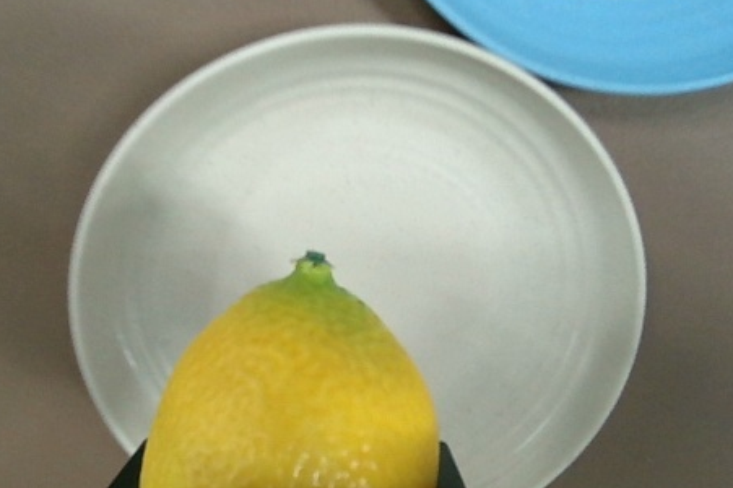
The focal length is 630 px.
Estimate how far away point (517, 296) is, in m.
0.228
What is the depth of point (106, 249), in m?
0.207
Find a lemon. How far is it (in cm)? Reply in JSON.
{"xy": [288, 479], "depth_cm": 10.7}
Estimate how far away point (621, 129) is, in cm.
21.4
